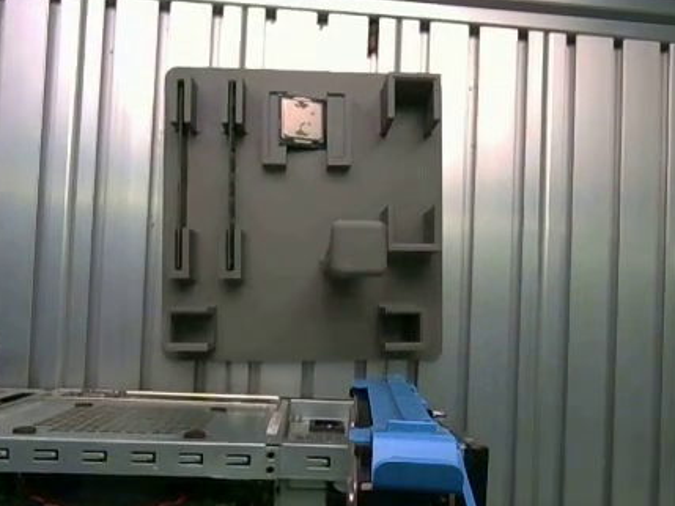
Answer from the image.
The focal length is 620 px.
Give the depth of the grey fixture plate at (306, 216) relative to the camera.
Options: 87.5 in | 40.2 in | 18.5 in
18.5 in
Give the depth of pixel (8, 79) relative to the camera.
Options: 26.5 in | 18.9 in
18.9 in
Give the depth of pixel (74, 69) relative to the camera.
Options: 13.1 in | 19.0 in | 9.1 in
19.0 in
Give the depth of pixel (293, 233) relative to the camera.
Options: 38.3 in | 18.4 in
18.4 in
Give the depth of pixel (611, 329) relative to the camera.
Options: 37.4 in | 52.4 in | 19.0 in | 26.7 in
19.0 in
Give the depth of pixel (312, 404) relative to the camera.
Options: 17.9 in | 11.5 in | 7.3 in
17.9 in
